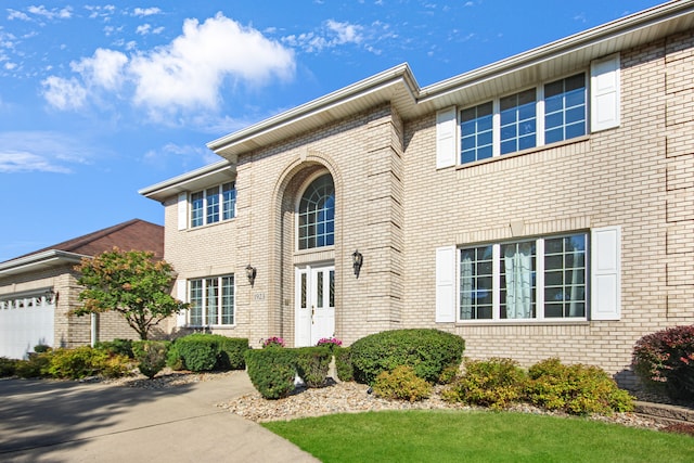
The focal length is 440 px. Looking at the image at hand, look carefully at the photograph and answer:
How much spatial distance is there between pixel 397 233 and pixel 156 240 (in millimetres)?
13079

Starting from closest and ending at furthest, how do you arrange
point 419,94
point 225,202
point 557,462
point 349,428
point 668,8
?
point 557,462 < point 349,428 < point 668,8 < point 419,94 < point 225,202

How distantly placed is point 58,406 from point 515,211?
8932mm

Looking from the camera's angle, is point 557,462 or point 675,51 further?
point 675,51

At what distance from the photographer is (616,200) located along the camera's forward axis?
7852mm

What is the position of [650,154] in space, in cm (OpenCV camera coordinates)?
(523, -133, 763)

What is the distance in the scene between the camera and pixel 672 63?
7617mm

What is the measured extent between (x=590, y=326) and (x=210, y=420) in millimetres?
6485

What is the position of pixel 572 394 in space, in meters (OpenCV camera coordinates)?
(3.23, 2.33, 6.34)

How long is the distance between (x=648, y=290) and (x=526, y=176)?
2911 millimetres

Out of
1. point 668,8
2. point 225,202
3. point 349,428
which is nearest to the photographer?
point 349,428

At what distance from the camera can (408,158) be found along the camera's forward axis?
34.1ft

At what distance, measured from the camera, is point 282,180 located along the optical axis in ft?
39.0

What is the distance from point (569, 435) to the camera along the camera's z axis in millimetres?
5215

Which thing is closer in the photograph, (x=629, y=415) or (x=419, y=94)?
(x=629, y=415)

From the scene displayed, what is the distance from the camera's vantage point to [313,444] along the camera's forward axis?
16.9 feet

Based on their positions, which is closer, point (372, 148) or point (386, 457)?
point (386, 457)

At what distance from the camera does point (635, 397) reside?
6.71 meters

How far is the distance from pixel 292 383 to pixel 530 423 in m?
3.75

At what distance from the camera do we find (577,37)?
801 cm

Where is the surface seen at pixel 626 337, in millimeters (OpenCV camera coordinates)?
(4726, 1799, 7480)

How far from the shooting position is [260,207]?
12211 millimetres

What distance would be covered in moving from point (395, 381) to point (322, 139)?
643 cm
